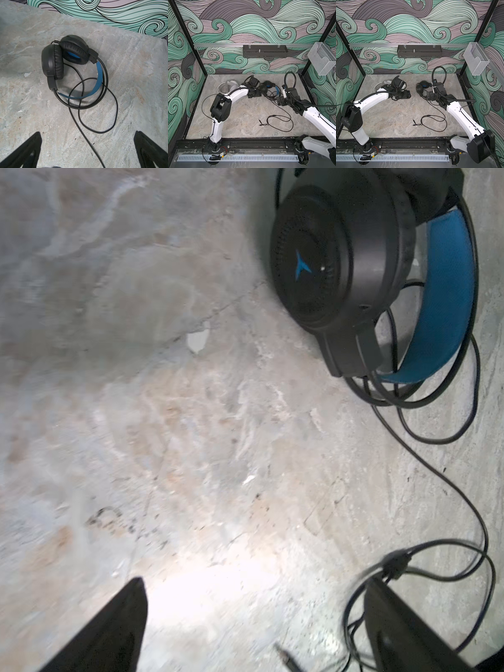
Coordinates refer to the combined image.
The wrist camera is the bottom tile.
Quick one: gripper-relative move to the black headset @ (350, 263), all three components? Answer: 59mm to the right, 93mm up and 125mm forward to get there.
